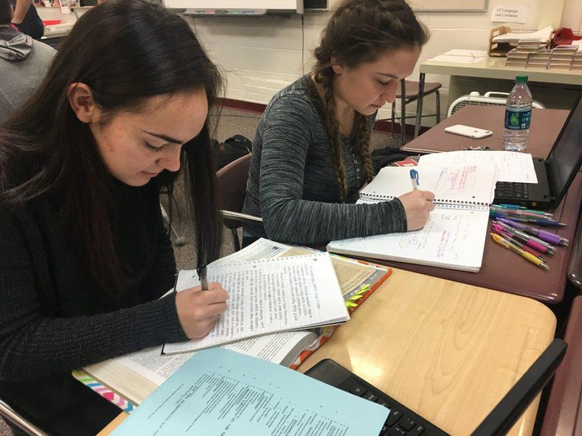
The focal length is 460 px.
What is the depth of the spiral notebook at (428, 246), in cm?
104.8
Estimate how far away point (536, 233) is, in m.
0.99
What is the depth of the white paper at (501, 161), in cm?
136.8
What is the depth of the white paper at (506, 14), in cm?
308.0
